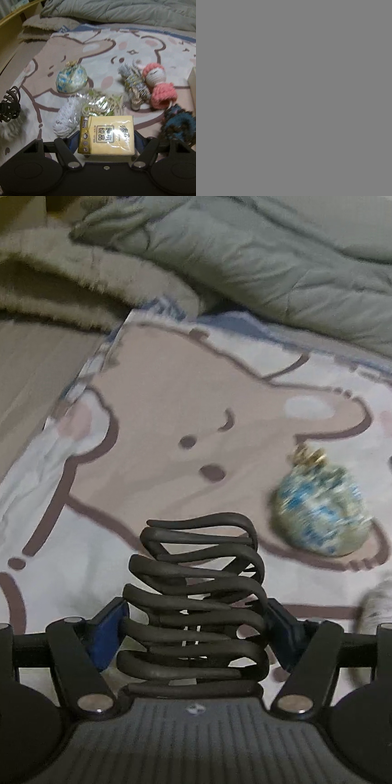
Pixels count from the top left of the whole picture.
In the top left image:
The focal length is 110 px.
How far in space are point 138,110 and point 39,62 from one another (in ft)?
1.397

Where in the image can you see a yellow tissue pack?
(106, 135)

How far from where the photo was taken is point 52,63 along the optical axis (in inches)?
15.85

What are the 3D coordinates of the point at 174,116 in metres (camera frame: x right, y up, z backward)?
(0.123, -0.029, -0.150)

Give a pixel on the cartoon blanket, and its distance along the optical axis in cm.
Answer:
(90, 45), 40.4 cm

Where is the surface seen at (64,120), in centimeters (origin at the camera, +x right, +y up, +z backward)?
(-6.5, -4.2, -20.8)

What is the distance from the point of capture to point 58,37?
466 millimetres

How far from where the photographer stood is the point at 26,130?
0.252 meters

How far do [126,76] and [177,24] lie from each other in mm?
552

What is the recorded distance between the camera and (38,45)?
58.0 cm

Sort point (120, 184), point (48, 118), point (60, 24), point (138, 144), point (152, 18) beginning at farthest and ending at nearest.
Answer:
point (60, 24) → point (152, 18) → point (48, 118) → point (138, 144) → point (120, 184)

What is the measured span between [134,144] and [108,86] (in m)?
0.180

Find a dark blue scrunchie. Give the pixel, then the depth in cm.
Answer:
(182, 125), 13.4 cm

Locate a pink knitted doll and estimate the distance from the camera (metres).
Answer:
[158,84], 0.203 metres

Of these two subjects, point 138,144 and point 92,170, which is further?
point 138,144

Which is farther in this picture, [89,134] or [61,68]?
[61,68]

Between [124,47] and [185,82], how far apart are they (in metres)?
0.222

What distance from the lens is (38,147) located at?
71mm

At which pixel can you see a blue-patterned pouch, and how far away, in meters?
(71, 79), 0.283 meters

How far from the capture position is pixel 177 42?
0.323 meters

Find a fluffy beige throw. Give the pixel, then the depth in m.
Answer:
[44, 25], 0.517 m

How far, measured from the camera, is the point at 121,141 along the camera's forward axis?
0.371 ft

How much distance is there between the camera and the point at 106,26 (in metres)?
0.532
